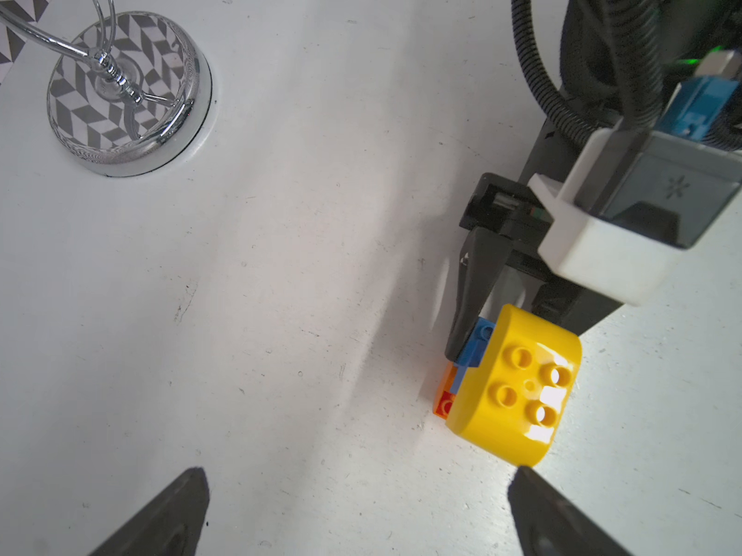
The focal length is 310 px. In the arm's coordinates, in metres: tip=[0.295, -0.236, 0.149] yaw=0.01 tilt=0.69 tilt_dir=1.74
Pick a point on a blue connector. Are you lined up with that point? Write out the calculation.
Blue connector: pixel (699, 101)
Going straight down, the gripper lands at: (360, 412)
Error right in the image ≈ 0.112 m
Error up in the image ≈ 0.106 m
Image right, in the arm's axes = (cos(yaw), sin(yaw)) = (cos(0.01), sin(0.01)) = (1.000, 0.010)
Image up, in the arm's axes = (-sin(yaw), cos(yaw)) = (-0.010, 1.000)
Move = error right × image right + error up × image up = 0.112 × (1.000, 0.010) + 0.106 × (-0.010, 1.000) = (0.111, 0.107) m
Target = tip + move = (0.295, -0.236) + (0.111, 0.107) = (0.406, -0.129) m
Distance to move = √(0.111² + 0.107²) = 0.154 m
Lined up (within 0.02 m)? 0.154 ≥ 0.02, so no
